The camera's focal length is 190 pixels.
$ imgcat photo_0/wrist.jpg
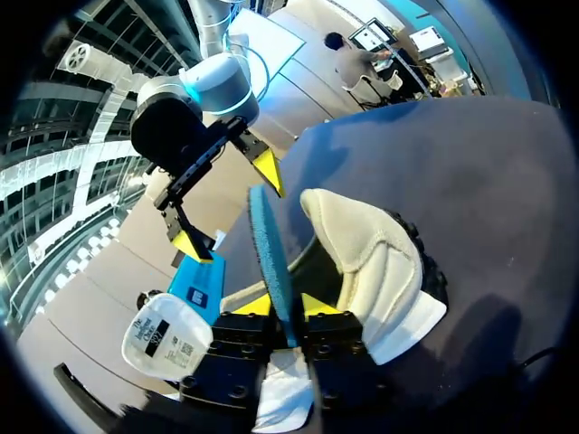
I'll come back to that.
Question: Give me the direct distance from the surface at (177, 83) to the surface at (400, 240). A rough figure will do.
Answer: 365 millimeters

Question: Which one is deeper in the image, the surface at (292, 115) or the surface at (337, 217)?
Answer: The surface at (292, 115)

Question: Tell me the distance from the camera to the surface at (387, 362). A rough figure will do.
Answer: 103 millimeters

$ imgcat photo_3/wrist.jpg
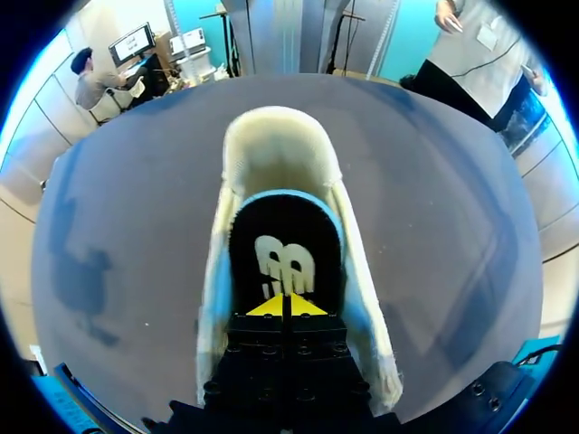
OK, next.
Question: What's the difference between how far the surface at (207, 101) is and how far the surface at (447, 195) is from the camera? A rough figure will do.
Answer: 56 millimeters

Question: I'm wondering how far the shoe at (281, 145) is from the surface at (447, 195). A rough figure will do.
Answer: 252 millimeters

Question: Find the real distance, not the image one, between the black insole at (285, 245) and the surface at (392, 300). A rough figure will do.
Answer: 134 millimeters

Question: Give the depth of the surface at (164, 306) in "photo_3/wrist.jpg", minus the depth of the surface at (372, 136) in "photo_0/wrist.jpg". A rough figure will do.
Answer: -175 millimeters

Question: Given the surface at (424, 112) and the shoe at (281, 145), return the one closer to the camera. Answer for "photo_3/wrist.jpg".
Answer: The shoe at (281, 145)

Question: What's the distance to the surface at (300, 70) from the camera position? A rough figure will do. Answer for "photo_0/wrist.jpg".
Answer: 1539 millimeters

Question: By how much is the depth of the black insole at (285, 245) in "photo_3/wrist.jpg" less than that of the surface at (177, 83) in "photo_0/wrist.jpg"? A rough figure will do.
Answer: 126 millimeters

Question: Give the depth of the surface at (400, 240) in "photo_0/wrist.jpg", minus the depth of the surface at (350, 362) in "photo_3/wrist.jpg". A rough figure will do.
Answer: 29 millimeters

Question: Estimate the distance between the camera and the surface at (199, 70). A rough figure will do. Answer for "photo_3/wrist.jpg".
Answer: 1179 millimeters

